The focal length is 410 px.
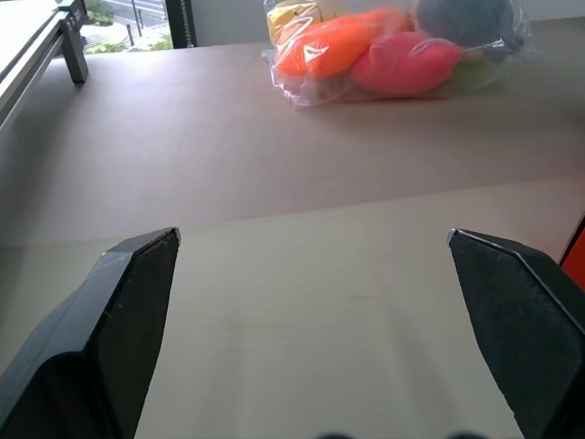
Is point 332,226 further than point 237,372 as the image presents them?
Yes

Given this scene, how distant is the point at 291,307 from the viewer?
18.3 cm

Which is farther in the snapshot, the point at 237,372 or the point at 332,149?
the point at 332,149

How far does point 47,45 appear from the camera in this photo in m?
0.361

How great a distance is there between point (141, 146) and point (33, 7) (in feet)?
0.722

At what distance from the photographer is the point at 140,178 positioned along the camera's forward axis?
26.4 centimetres

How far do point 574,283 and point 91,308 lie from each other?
82 millimetres

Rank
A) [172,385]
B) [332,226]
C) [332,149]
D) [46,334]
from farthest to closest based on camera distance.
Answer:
[332,149] → [332,226] → [172,385] → [46,334]

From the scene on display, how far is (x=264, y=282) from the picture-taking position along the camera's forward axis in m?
0.194

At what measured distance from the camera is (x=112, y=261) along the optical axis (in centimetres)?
7.4

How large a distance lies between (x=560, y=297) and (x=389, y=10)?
318mm

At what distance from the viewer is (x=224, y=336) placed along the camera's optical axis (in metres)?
0.170

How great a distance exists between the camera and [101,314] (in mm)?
63

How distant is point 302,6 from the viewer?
33.6cm

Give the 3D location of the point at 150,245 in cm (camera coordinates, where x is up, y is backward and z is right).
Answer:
(-0.5, -8.4, -3.0)

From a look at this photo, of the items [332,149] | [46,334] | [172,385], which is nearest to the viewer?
[46,334]

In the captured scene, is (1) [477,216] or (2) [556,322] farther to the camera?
(1) [477,216]

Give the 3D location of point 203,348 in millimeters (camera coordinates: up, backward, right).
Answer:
(-53, -166, -37)

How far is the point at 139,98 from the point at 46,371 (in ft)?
1.136

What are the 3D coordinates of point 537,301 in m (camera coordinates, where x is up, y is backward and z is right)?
(-0.014, -0.071, 0.043)

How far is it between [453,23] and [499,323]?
31.0 cm

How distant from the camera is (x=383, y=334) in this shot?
0.171m

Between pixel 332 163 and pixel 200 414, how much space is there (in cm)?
18.1
